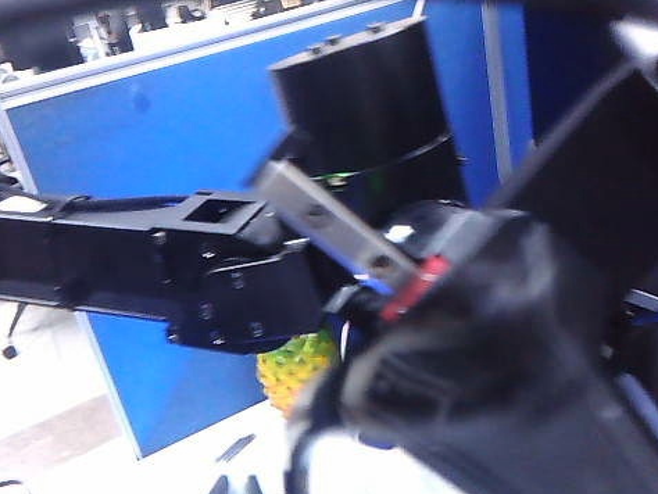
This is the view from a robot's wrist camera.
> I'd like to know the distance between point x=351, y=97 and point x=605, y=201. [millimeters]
89mm.
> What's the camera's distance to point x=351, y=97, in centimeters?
21.7cm.
